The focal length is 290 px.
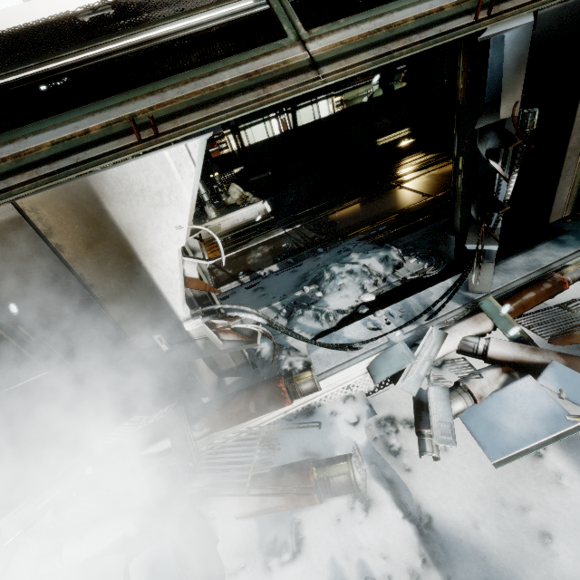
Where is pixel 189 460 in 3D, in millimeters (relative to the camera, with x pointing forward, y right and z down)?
(3105, -1072, 1829)

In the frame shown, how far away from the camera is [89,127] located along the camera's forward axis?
2.53m

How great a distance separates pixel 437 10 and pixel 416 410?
13.1 ft

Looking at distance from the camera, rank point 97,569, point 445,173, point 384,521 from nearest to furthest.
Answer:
point 384,521 → point 97,569 → point 445,173

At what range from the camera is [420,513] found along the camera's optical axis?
2523 millimetres

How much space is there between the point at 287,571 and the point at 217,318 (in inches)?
81.8

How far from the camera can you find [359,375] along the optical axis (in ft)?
11.2

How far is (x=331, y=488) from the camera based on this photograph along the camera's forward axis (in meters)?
2.53

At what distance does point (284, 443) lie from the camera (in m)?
3.14

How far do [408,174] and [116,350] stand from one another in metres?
8.98

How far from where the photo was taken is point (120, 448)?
10.6 feet

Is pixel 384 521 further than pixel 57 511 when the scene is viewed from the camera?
No

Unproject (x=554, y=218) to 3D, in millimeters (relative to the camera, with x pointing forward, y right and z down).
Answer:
(4434, 4039, -1088)

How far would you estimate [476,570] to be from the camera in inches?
86.9

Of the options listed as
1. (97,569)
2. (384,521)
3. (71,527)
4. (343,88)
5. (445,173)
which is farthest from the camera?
(343,88)

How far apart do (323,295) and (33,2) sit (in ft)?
17.9

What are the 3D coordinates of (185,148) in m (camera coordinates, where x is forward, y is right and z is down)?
(1.84, -0.66, -0.90)

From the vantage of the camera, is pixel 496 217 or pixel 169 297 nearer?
pixel 169 297

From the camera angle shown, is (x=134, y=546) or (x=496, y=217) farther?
(x=496, y=217)

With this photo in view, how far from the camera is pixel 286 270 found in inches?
250

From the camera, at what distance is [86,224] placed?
2.17 m

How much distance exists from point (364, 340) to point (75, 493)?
3.66 meters

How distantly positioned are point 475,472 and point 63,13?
7009 millimetres
